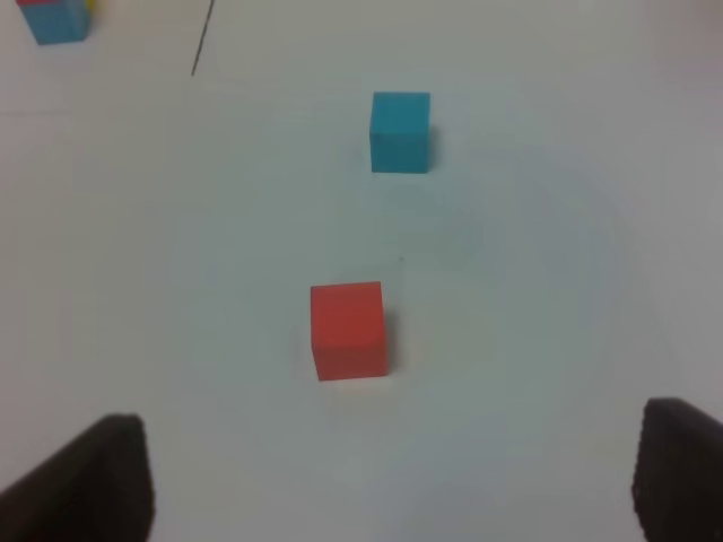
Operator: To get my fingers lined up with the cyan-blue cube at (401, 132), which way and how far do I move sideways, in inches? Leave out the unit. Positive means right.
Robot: +1.0
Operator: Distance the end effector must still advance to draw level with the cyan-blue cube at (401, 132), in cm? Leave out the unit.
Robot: 36.0
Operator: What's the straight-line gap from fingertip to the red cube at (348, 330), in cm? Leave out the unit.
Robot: 24.5
